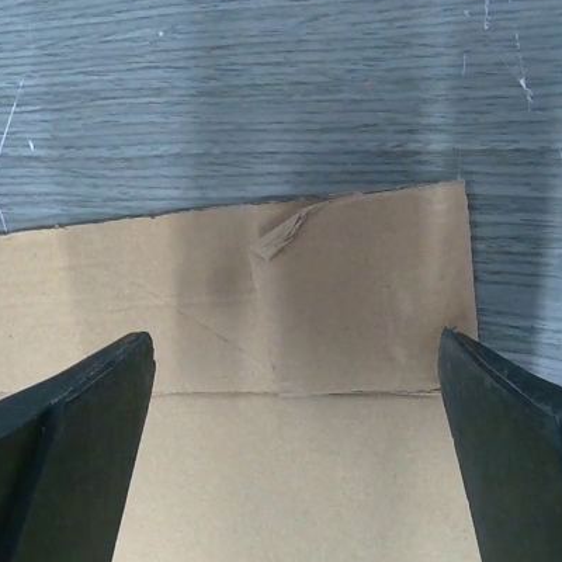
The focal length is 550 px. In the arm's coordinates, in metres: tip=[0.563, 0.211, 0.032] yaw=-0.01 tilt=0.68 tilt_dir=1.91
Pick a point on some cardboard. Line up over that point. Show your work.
Cardboard: at (30, 301)
Going straight down, the gripper lands at: (304, 325)
Error right in the picture ≈ -0.097 m
Error up in the picture ≈ -0.001 m
Picture right, in the arm's axes = (cos(yaw), sin(yaw)) = (cos(-0.01), sin(-0.01)) = (1.000, -0.010)
Picture up, in the arm's axes = (-sin(yaw), cos(yaw)) = (0.010, 1.000)
Move = error right · picture right + error up · picture up = -0.097 · (1.000, -0.010) + (-0.001) · (0.010, 1.000) = (-0.097, 0.000) m
New position = tip + move = (0.563, 0.211) + (-0.097, 0.000) = (0.466, 0.211) m
Length of the move = √((-0.097)² + 0.000²) = 0.097 m
Lined up before moving (within 0.02 m)? 0.097 ≥ 0.02, so no
